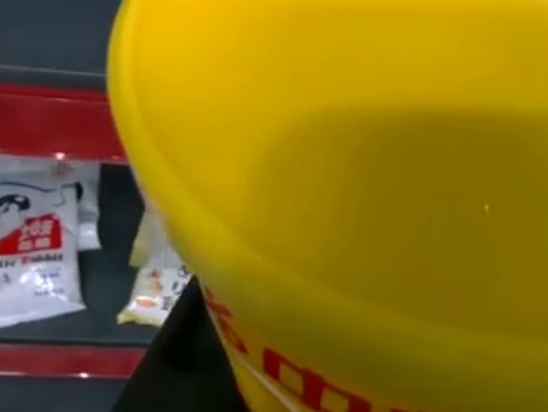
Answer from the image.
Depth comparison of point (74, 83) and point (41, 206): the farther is point (41, 206).
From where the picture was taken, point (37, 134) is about three hundred thirty-four millimetres away.
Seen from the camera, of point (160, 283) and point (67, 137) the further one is point (160, 283).
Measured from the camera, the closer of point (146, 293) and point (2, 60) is point (2, 60).
